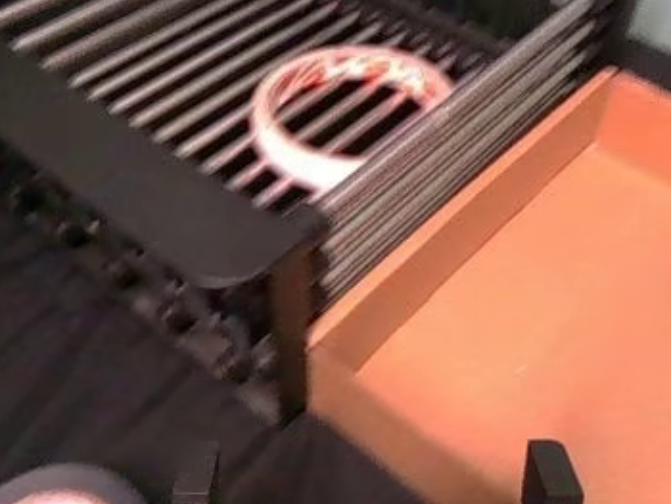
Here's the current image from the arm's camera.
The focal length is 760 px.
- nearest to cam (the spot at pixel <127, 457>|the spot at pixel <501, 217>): The spot at pixel <127, 457>.
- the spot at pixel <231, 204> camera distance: 20.6 centimeters.
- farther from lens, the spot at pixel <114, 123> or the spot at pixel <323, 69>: The spot at pixel <323, 69>.
